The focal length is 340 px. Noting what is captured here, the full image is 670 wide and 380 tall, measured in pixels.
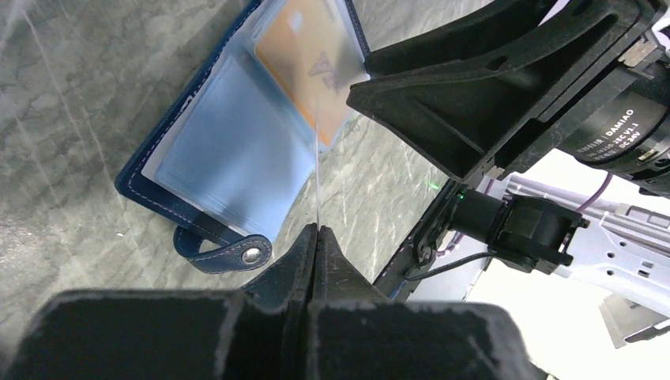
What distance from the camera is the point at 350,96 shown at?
0.193 metres

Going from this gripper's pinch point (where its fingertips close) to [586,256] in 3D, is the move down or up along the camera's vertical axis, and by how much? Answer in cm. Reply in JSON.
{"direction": "down", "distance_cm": 5.2}

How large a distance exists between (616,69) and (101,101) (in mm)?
199

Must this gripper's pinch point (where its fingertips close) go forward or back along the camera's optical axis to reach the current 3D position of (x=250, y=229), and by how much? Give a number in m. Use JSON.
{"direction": "forward", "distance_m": 0.042}

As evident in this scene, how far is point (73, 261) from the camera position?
141mm

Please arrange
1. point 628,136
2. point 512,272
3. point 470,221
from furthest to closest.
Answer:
point 512,272, point 470,221, point 628,136

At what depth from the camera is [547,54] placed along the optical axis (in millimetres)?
130

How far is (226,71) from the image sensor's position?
15.0cm

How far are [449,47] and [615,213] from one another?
0.710 m

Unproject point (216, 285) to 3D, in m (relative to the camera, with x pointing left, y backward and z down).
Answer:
(0.072, -0.207, 0.057)

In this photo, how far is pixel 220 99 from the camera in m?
0.153

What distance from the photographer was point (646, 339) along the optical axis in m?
0.593

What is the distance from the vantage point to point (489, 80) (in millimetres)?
156

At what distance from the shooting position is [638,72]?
0.425ft

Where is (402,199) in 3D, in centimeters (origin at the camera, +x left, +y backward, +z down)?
(-7.3, -36.7, 0.7)

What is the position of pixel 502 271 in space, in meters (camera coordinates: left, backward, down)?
(-0.466, -0.936, 0.220)

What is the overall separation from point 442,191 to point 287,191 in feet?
0.989

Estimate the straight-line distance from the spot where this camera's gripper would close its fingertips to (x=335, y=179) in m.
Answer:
0.116

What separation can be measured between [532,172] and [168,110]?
2.511 ft

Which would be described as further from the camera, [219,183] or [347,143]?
[347,143]

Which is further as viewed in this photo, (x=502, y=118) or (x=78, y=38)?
(x=502, y=118)

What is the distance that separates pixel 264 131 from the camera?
6.98 inches

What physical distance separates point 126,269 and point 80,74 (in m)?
0.088

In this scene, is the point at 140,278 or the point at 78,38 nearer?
the point at 78,38

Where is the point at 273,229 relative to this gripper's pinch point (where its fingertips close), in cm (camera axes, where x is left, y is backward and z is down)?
(3.1, -5.8, 0.5)

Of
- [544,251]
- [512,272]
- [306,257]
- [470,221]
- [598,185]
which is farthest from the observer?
[512,272]

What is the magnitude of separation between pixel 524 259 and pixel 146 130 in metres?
0.405
